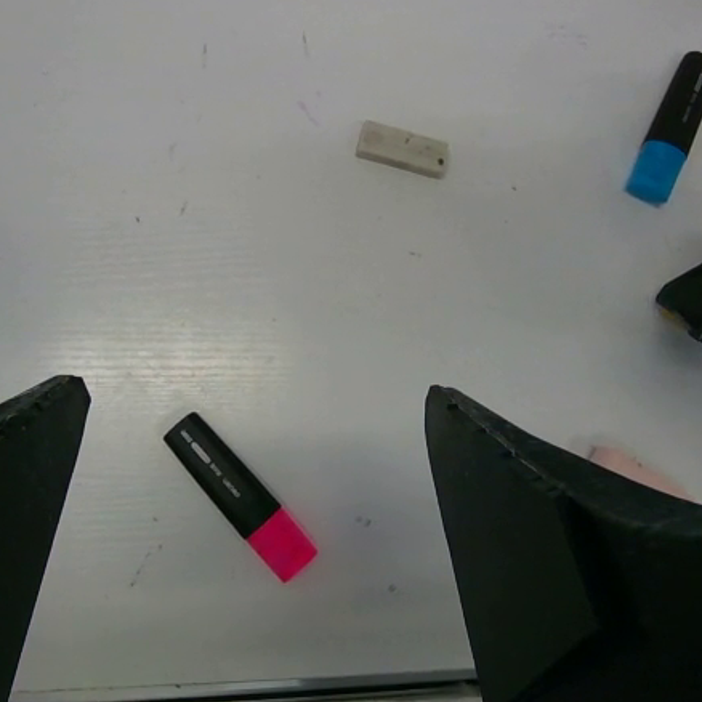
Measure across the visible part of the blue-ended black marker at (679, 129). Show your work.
Actual span ≈ 2.6 cm
Opposite edges: (654, 119), (694, 135)
Apparent span = sqrt((694 - 654)^2 + (135 - 119)^2) = 43 px
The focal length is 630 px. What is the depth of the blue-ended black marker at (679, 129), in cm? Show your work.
Depth = focal length * actual span / apparent span = 630 * 2.6 / 43 = 38.1 cm
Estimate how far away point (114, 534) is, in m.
0.352
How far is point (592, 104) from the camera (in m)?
0.401
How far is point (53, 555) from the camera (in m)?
0.349
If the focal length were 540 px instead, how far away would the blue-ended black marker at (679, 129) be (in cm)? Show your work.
Depth = focal length * actual span / apparent span = 540 * 2.6 / 43 = 32.7 cm
